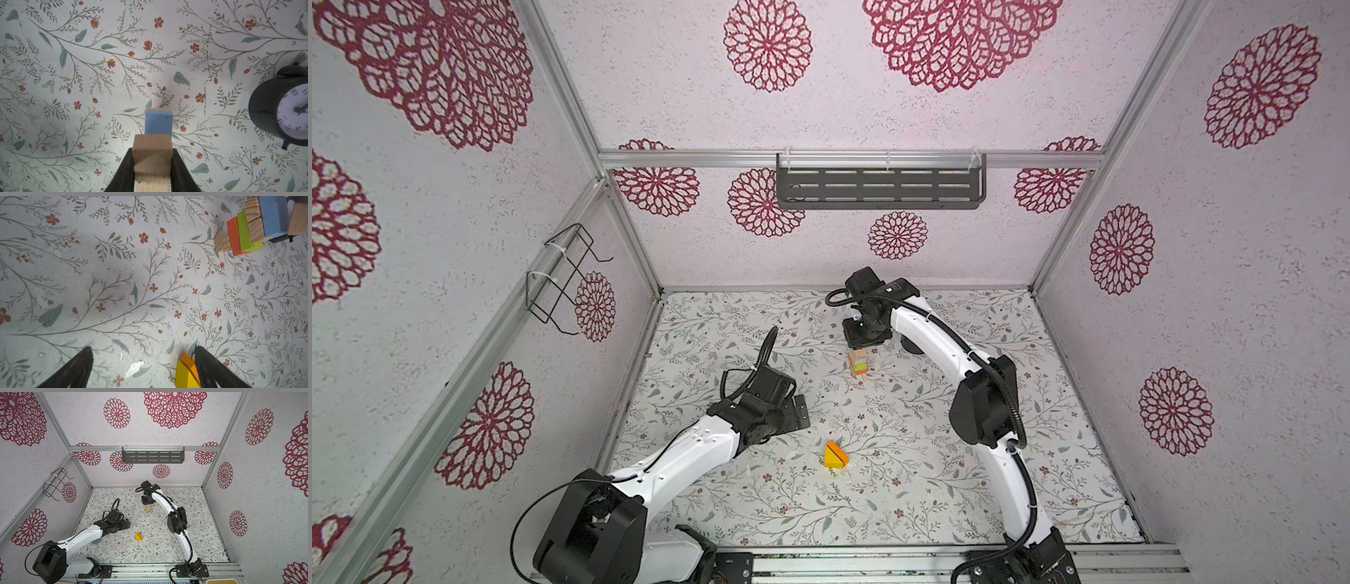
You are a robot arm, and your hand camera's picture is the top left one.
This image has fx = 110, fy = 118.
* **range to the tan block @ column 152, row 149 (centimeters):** 8.2
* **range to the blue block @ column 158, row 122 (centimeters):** 10.9
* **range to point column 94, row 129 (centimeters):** 21.6
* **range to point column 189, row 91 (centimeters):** 19.1
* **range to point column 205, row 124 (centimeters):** 19.3
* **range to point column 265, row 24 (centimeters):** 17.0
